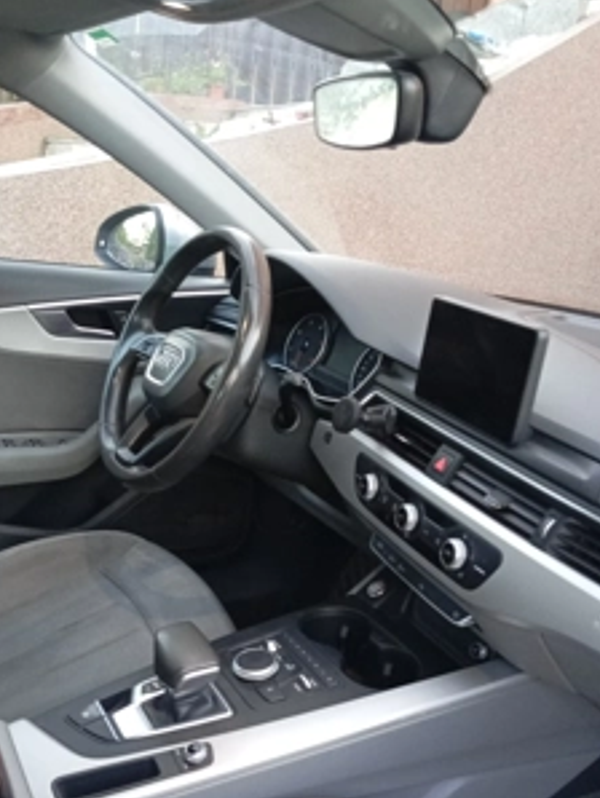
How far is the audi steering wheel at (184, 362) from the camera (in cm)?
116.5
